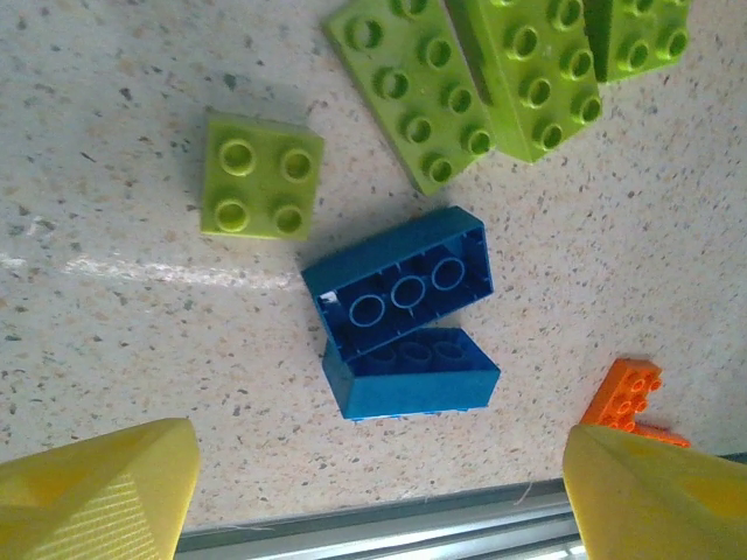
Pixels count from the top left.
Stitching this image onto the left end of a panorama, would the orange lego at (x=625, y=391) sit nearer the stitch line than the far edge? yes
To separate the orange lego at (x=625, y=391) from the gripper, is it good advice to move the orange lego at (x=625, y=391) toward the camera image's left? no
